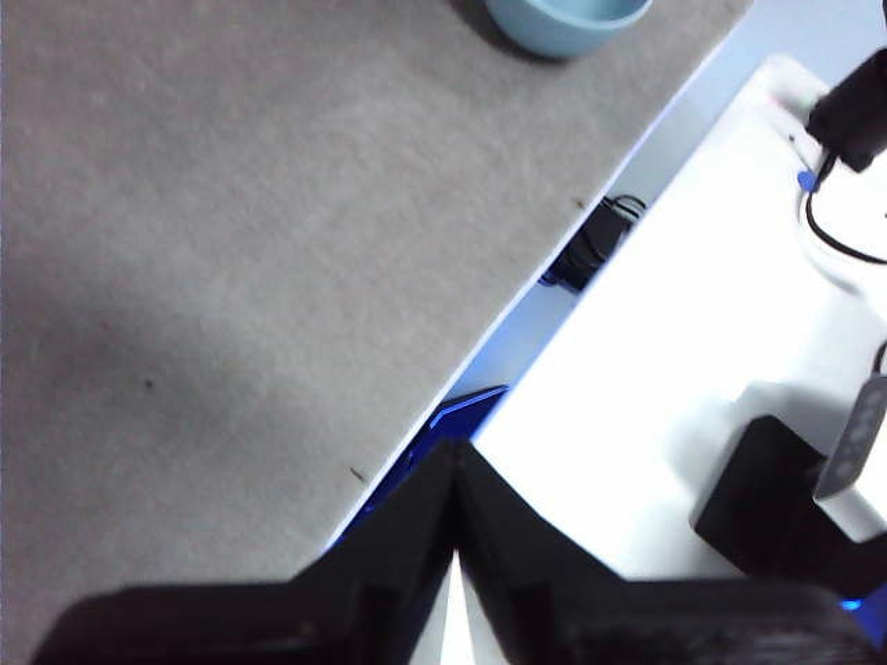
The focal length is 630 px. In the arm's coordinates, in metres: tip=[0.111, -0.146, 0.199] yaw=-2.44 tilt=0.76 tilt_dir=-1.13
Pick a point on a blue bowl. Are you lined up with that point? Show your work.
Blue bowl: at (556, 28)
Where the gripper would land if lowered vertically: (360, 539)
Gap right in the image ≈ 0.100 m
Gap up in the image ≈ 0.293 m
Image right, in the arm's axes = (cos(yaw), sin(yaw)) = (cos(-2.44), sin(-2.44)) = (-0.764, -0.645)
Image up, in the arm's axes = (-sin(yaw), cos(yaw)) = (0.645, -0.764)
Move = gap right · image right + gap up · image up = 0.100 · (-0.764, -0.645) + 0.293 · (0.645, -0.764) = (0.113, -0.288) m
Target = tip + move = (0.111, -0.146) + (0.113, -0.288) = (0.224, -0.434) m
Length of the move = √(0.113² + (-0.288)²) = 0.309 m
Lined up (within 0.02 m)? 0.309 ≥ 0.02, so no
